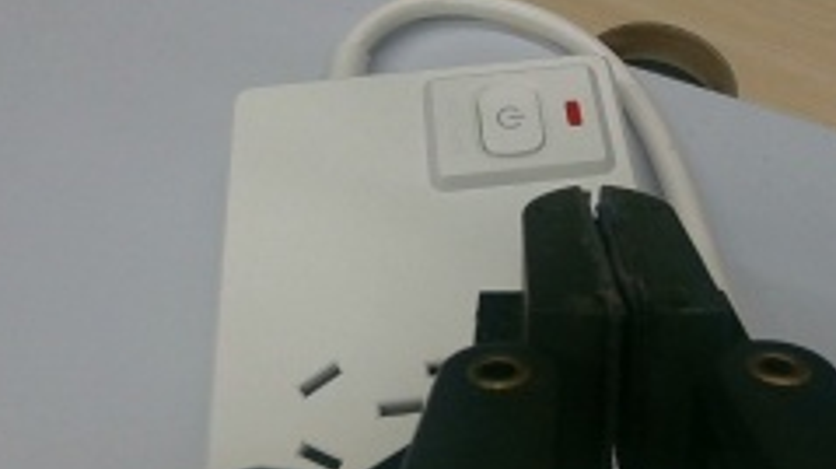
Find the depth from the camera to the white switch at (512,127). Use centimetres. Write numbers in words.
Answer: sixteen centimetres
